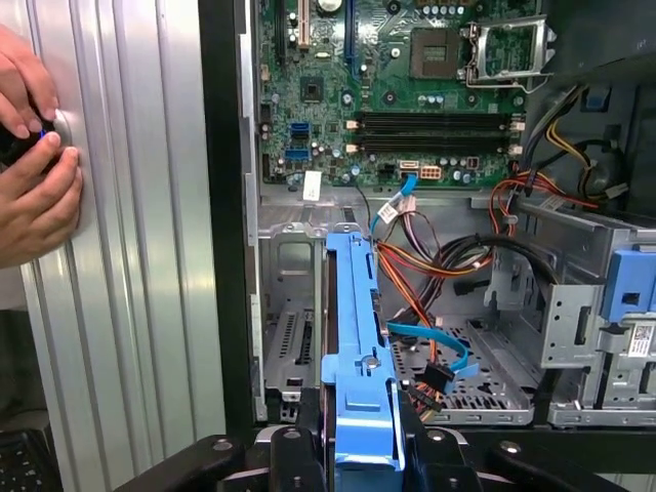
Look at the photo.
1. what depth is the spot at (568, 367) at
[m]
0.278
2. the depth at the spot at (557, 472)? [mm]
95
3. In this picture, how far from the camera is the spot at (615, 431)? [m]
0.279
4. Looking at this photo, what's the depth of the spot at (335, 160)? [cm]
38.6
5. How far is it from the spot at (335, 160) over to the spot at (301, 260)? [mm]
111
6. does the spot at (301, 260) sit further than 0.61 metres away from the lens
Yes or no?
no
